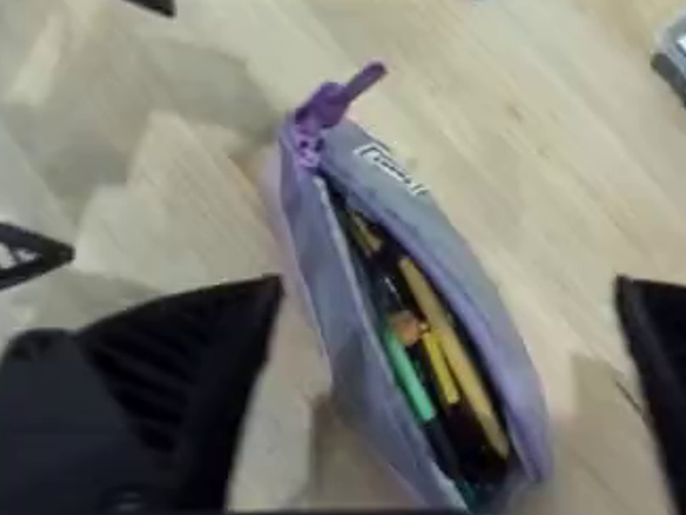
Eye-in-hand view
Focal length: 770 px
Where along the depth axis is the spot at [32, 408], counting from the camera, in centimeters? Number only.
13.7
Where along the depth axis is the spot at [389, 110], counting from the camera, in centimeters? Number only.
44.9
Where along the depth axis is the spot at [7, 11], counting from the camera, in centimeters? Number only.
48.8
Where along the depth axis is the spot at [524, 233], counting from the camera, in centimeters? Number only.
42.6
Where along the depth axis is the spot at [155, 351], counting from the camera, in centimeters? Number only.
15.9
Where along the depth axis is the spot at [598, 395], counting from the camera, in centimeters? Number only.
40.4
